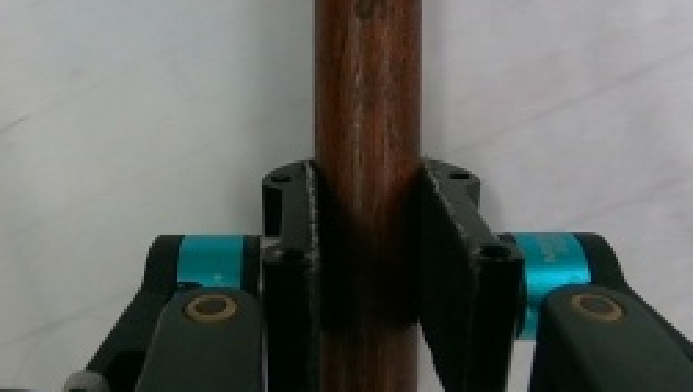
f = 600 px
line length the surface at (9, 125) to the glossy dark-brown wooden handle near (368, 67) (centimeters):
7.7
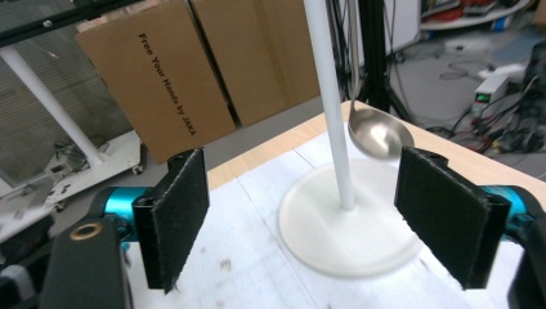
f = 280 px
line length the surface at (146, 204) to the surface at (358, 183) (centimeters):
40.3
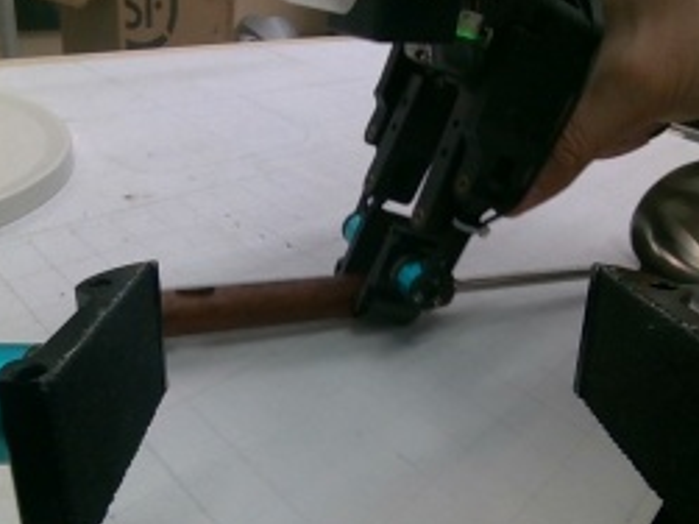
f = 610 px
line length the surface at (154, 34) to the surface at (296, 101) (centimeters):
159.2
